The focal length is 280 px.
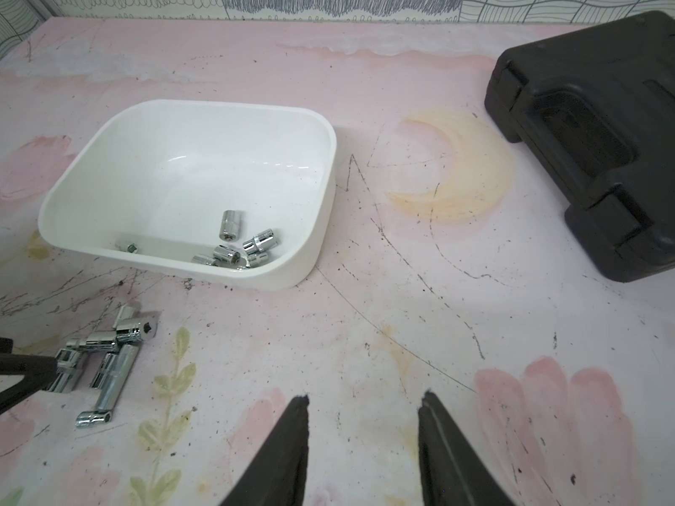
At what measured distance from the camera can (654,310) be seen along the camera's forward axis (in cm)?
21.0

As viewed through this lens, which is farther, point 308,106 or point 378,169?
point 308,106

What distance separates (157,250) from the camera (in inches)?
12.22

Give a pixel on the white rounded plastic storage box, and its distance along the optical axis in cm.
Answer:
(187,104), 30.2 cm

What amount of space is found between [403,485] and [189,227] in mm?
295

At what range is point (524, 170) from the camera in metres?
0.285

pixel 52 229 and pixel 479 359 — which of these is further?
pixel 52 229

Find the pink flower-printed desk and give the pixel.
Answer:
(397,306)

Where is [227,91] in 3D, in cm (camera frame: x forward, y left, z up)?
(41.9, 15.6, 21.7)

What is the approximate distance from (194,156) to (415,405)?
1.144ft

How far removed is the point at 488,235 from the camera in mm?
260

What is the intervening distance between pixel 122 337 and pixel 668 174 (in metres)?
0.451

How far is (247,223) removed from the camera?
307mm

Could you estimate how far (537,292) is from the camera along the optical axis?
0.231 metres

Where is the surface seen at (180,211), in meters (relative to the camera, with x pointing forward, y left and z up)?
(0.329, 0.172, 0.043)

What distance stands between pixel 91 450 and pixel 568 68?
513 mm

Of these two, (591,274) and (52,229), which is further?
(52,229)

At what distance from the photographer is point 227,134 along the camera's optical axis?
32.1 centimetres

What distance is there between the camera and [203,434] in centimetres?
22.9
